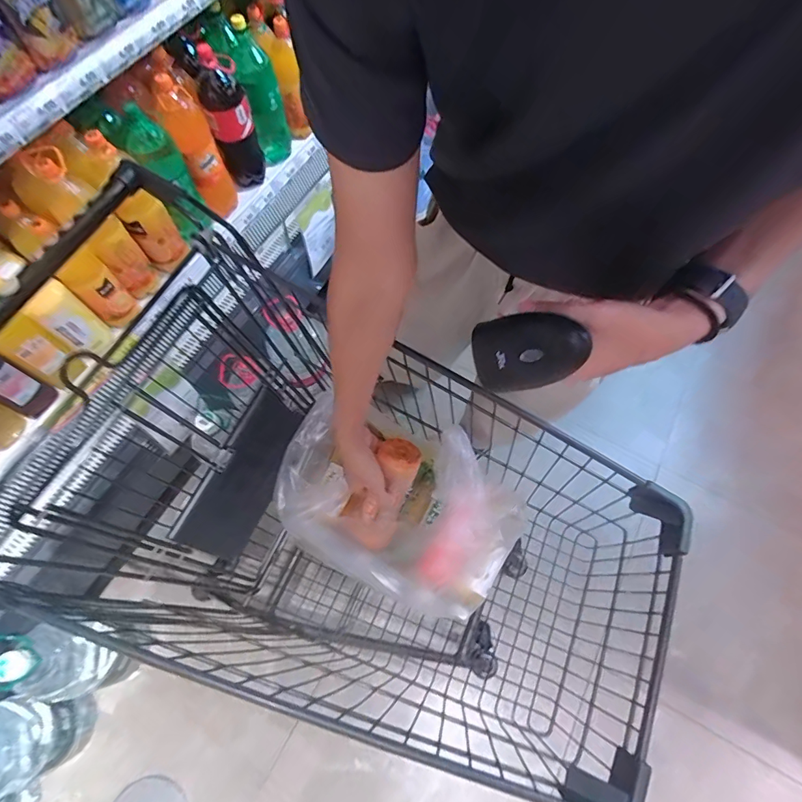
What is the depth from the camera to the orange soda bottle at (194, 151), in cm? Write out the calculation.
Opposite edges: (156, 71), (234, 210)
Real span across the view ≈ 38.0 cm
Apparent span = √((234 - 156)² + (210 - 71)²) = 159 px
Focal length ≈ 440 px
Distance = focal length · real span / apparent span = 440 · 38.0 / 159 = 105.2 cm
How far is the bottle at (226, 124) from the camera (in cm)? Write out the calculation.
Opposite edges: (201, 41), (256, 186)
Real span across the view ≈ 38.3 cm
Apparent span = √((256 - 201)² + (186 - 41)²) = 155 px
Distance = focal length · real span / apparent span = 440 · 38.3 / 155 = 108.7 cm
